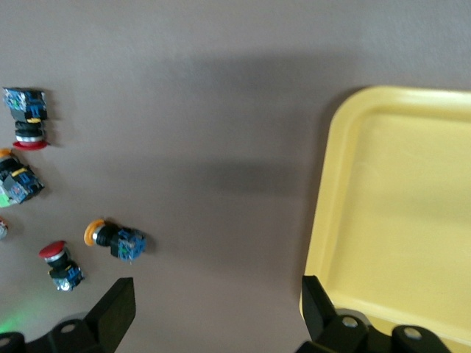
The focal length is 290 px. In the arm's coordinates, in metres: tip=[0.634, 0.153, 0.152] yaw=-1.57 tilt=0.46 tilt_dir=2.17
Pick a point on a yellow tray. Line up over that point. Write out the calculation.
Yellow tray: pixel (390, 255)
Where the gripper would land: (280, 185)
Gap right in the picture ≈ 0.114 m
Gap up in the picture ≈ -0.059 m
Picture right, in the arm's axes = (cos(yaw), sin(yaw)) = (cos(-1.57), sin(-1.57)) = (0.001, -1.000)
Picture up, in the arm's axes = (-sin(yaw), cos(yaw)) = (1.000, 0.001)
Move = gap right · picture right + gap up · picture up = 0.114 · (0.001, -1.000) + (-0.059) · (1.000, 0.001) = (-0.059, -0.114) m
New position = tip + move = (0.634, 0.153) + (-0.059, -0.114) = (0.575, 0.039) m
Length of the move = √((-0.059)² + (-0.114)²) = 0.128 m
Already lined up (within 0.02 m)? 0.128 ≥ 0.02, so no
